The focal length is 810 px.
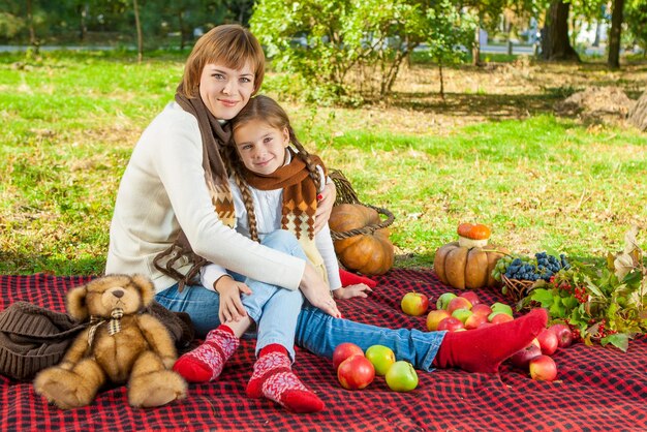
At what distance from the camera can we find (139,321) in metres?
3.34

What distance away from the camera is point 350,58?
37.6 ft

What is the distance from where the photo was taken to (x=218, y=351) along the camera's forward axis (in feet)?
11.4

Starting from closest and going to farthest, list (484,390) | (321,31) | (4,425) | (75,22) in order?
(4,425)
(484,390)
(321,31)
(75,22)

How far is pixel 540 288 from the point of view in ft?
14.8

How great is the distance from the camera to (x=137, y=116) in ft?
35.3

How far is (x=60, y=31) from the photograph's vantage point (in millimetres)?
25219

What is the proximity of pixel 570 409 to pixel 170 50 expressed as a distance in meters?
20.6

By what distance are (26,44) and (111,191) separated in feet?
50.8

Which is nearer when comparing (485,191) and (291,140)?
(291,140)

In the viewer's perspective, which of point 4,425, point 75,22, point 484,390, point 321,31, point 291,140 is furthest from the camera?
point 75,22

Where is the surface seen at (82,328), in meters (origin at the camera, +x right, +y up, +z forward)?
(-1.01, -0.47, 3.40)

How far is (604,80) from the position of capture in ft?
58.7

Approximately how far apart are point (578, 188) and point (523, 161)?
3.84 feet

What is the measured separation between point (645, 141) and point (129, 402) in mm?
8566

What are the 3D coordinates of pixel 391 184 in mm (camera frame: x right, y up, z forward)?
(651, 303, 7797)

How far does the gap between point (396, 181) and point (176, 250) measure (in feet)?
14.2

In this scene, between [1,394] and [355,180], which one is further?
[355,180]

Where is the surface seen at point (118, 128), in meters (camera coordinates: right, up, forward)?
(-2.52, 1.07, 9.98)

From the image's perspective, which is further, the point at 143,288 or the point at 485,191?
the point at 485,191

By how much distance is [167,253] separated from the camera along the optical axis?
12.6 ft

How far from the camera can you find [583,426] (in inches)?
123

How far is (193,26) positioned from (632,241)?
21.6 m
